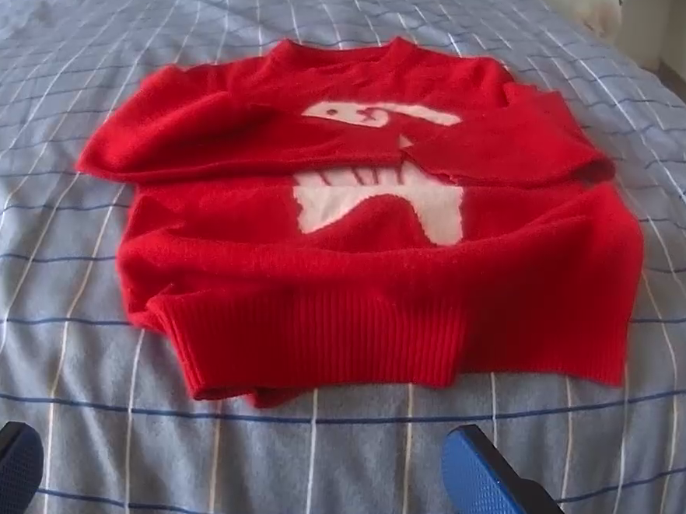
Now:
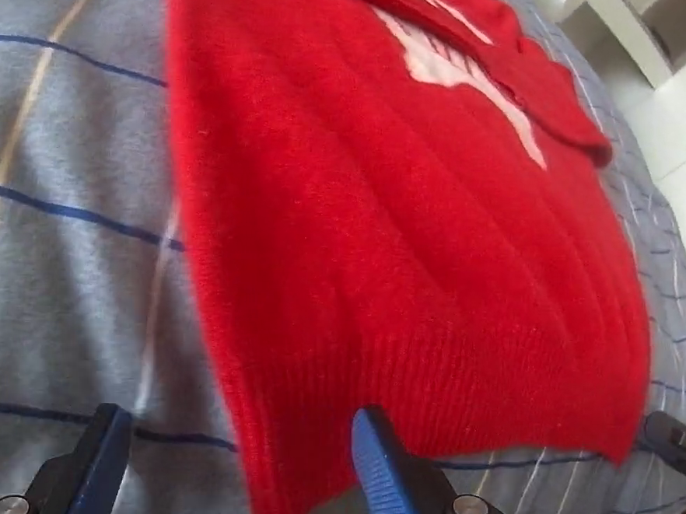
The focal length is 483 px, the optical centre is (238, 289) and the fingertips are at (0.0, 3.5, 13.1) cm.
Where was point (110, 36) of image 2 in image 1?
[99, 300]
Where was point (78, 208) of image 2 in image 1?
[88, 402]
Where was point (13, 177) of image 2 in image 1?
[58, 393]
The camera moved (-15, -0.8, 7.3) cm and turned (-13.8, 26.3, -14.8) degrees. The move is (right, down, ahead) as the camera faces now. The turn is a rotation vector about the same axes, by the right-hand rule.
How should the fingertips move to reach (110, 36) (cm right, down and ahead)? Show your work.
In image 1: (99, 300)
Lens distortion: significant, but it mostly cancels in the depth
Corrected for the turn = (99, 300) rotated by (13.8, -26.3, 14.8) degrees = (-193, 81)
Parallax in x = -193 - 110 = -303 px
Pixels from centre = -193 - 238 = -431 px
Depth = (focal length · move right - pixels from centre · move ahead) / parallax = (483 · (-15) - (-431) · 7.3) / (-303) = (-7245 - (-3146.3)) / (-303) = -4098.7 / (-303) = 13.5 cm
Right of the camera ≈ -4.1 cm
Down from the camera ≈ -8.1 cm
Offset = (right, down, depth) - fingertips = (-4.1, -8.1, 13.5) - (0.0, 3.5, 13.1) = (-4.1, -11.6, 0.4) cm
Between the fingers? no
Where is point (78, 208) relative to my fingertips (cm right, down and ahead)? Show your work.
In image 1: (88, 402)
Lens distortion: small
Corrected for the turn = (88, 402) rotated by (13.8, -26.3, 14.8) degrees = (-230, 210)
Parallax in x = -230 - 78 = -308 px
Pixels from centre = -230 - 238 = -468 px
Depth = (focal length · move right - pixels from centre · move ahead) / parallax = (483 · (-15) - (-468) · 7.3) / (-308) = (-7245 - (-3416.4)) / (-308) = -3828.6 / (-308) = 12.4 cm
Right of the camera ≈ -4.3 cm
Down from the camera ≈ -2.2 cm
Offset = (right, down, depth) - fingertips = (-4.3, -2.2, 12.4) - (0.0, 3.5, 13.1) = (-4.3, -5.7, -0.7) cm
Between the fingers? no
